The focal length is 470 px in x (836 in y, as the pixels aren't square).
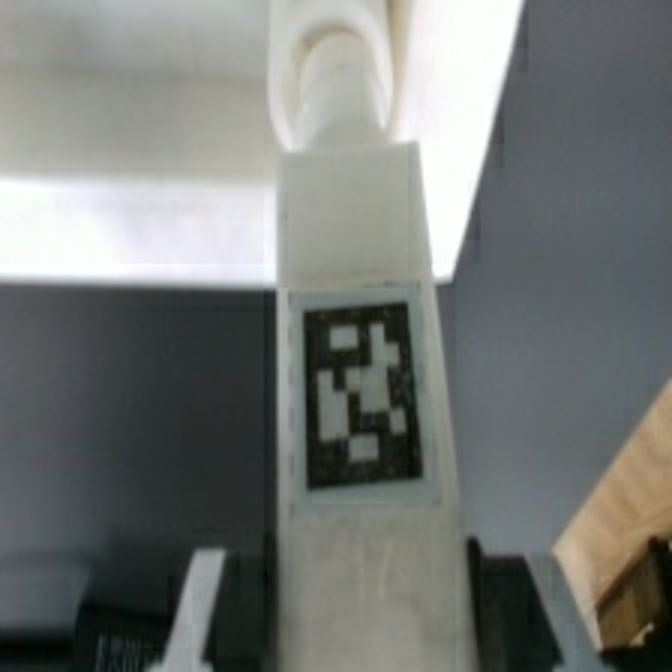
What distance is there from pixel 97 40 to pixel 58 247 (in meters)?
0.038

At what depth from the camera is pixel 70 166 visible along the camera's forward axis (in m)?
0.138

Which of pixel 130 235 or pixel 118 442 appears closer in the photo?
pixel 130 235

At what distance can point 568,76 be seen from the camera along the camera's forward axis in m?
0.165

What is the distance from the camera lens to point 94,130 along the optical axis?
0.469 ft

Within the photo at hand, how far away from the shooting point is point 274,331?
8.85 inches

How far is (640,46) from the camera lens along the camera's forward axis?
0.526ft

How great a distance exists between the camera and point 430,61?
12.5cm

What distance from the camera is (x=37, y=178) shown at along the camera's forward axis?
13.6 centimetres

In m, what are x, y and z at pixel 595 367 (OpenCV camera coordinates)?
(0.137, 0.011, 0.255)

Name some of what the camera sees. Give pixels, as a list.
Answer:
- leg (355, 361)

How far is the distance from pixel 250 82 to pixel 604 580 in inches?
108.95

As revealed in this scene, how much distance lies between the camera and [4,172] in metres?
0.135

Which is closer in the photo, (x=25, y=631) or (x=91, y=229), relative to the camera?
(x=91, y=229)

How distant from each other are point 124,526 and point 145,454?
0.063 m

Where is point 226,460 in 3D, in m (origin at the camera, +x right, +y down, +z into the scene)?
(-0.068, 0.043, 0.282)

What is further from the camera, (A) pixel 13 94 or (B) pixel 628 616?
(B) pixel 628 616

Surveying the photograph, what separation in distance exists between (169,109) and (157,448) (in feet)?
0.500
